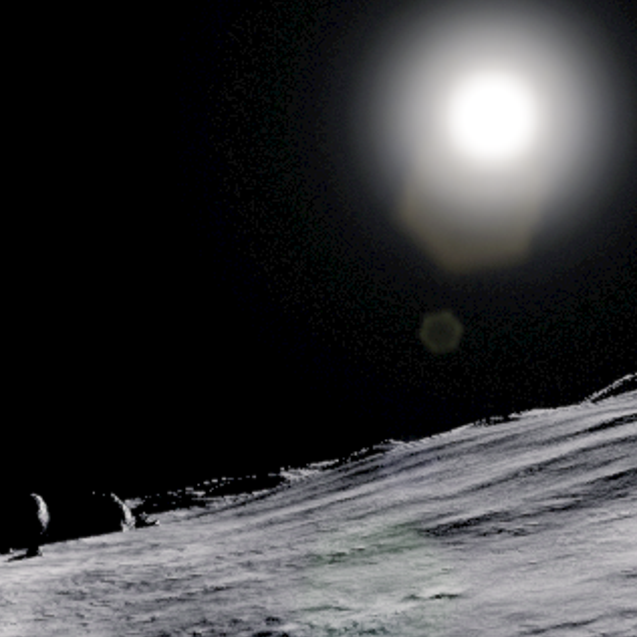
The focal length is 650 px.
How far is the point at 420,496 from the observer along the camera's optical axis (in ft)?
151

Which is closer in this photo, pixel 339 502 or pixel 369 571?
pixel 369 571

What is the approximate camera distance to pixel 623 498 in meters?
24.8

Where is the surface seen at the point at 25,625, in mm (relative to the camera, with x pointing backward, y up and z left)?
(-30881, -14411, 13151)

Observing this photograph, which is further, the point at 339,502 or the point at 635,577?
the point at 339,502

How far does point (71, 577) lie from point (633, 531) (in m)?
39.4

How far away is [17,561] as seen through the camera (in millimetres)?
69052

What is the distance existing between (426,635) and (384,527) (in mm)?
20595

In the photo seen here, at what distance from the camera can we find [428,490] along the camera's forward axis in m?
48.9

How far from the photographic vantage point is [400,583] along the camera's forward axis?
833 inches

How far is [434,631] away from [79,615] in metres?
21.9

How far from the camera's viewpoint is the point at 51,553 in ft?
248

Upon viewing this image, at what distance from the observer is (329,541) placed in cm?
3523

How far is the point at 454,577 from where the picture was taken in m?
19.7

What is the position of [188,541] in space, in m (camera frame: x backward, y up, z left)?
(-62.86, -21.93, 12.00)

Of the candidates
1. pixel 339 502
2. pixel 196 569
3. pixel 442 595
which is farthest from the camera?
pixel 339 502

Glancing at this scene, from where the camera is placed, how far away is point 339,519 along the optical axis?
153 feet

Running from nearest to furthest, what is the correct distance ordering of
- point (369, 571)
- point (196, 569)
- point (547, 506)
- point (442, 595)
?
point (442, 595) → point (369, 571) → point (547, 506) → point (196, 569)

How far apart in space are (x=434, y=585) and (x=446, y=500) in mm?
20494

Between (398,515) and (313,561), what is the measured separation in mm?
10370

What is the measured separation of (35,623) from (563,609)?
2669 cm

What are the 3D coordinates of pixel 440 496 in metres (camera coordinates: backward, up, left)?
(-41.94, -12.37, -8.41)
